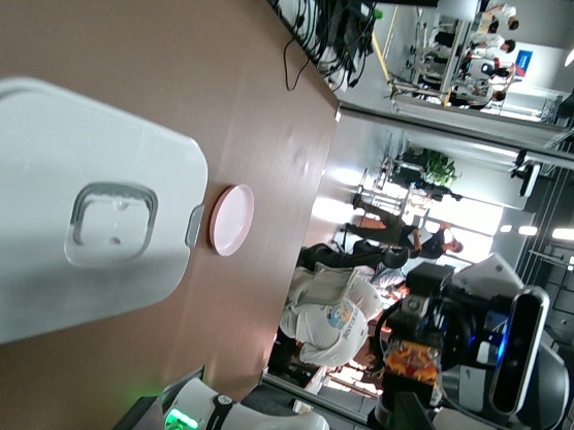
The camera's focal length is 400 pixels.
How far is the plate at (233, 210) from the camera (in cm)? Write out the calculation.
Real span ≈ 18.1 cm
Edge pixels: (224, 256), (238, 185)
Apparent span = √((238 - 224)² + (256 - 185)²) = 72 px
Distance from the camera = focal length × real span / apparent span = 400 × 18.1 / 72 = 100.6 cm
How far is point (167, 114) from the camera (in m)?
0.692
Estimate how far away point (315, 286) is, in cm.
240.0
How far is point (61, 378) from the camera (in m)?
0.655
